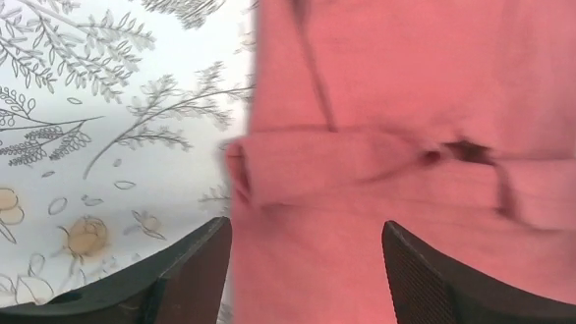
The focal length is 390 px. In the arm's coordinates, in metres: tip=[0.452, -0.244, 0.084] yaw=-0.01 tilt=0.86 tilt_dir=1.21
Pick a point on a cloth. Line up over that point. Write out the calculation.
Cloth: at (403, 51)
Spot straight below the gripper: (261, 206)
Error right in the image ≈ 0.089 m
Error up in the image ≈ 0.091 m
Image right, in the arm's axes = (cos(yaw), sin(yaw)) = (cos(-0.01), sin(-0.01)) = (1.000, -0.010)
Image up, in the arm's axes = (-sin(yaw), cos(yaw)) = (0.010, 1.000)
Move = error right × image right + error up × image up = 0.089 × (1.000, -0.010) + 0.091 × (0.010, 1.000) = (0.090, 0.090) m
Target = tip + move = (0.452, -0.244) + (0.090, 0.090) = (0.542, -0.154) m
Length of the move = √(0.090² + 0.090²) = 0.127 m
Lined up to begin with (within 0.02 m)? 0.127 ≥ 0.02, so no
